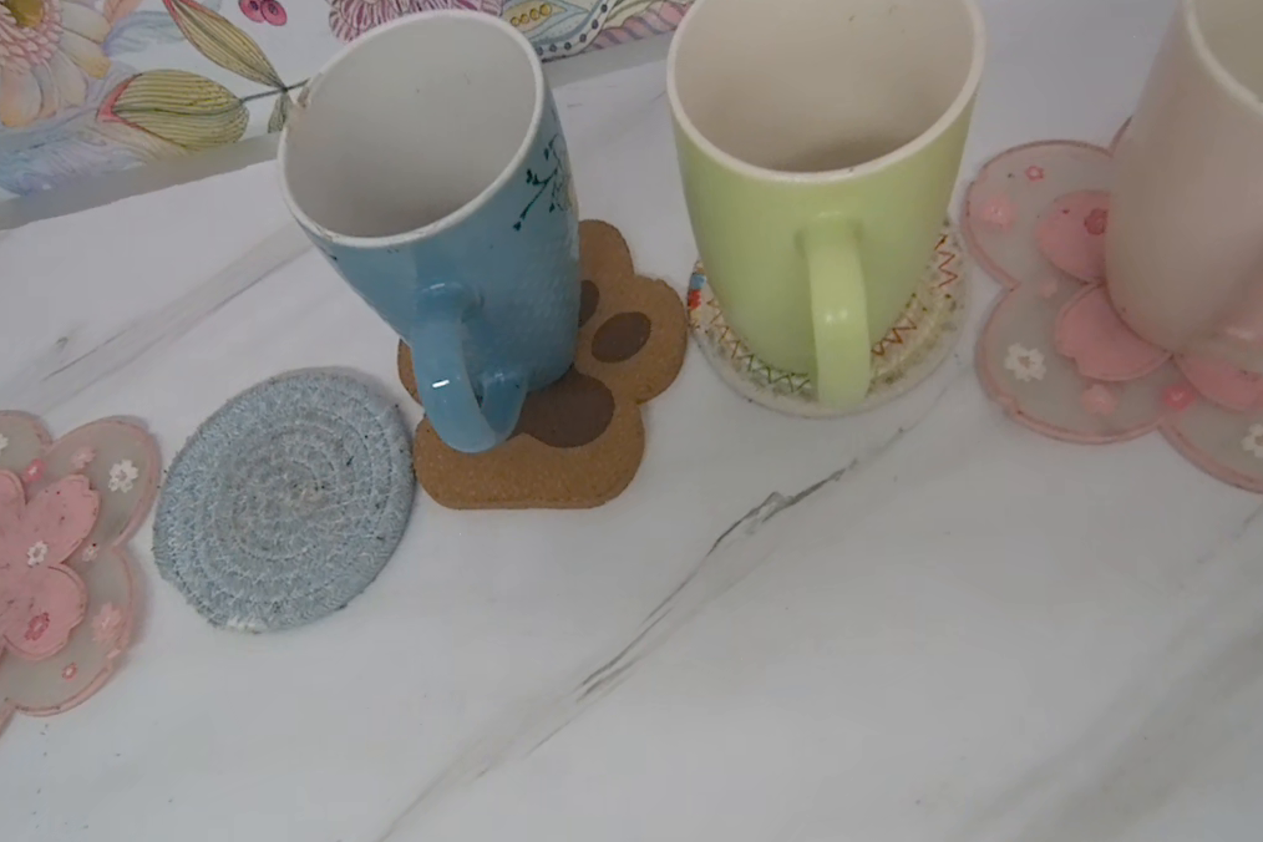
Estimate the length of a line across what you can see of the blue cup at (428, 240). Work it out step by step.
Physical span: about 7.0 cm
Endpoints: (355, 289), (564, 151)
Span in pixels = sqrt((564 - 355)^2 + (289 - 151)^2) = 250 px
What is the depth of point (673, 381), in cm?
32.0
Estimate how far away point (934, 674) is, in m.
0.26
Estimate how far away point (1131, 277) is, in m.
0.27
